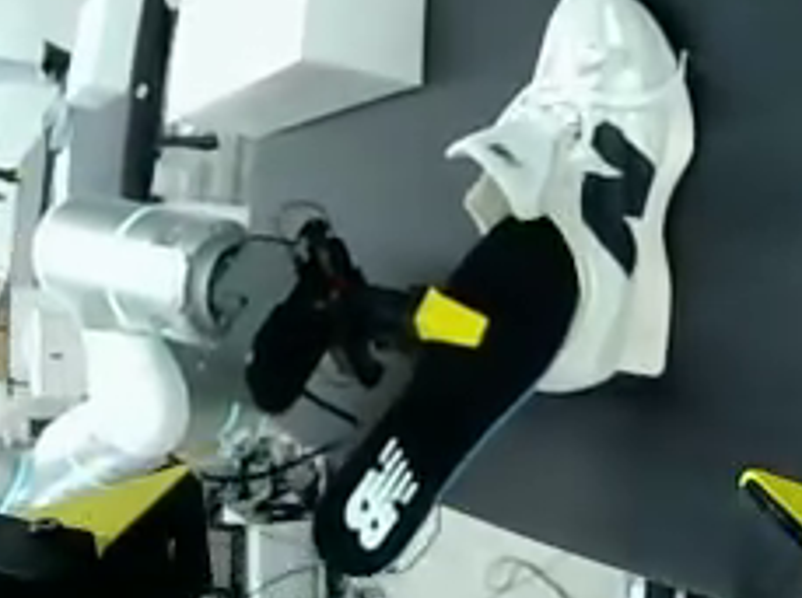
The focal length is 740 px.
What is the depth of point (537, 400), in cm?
58.2
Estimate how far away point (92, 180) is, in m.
1.876
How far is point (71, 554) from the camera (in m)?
0.074
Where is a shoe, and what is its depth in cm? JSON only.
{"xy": [590, 148], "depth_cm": 46.8}
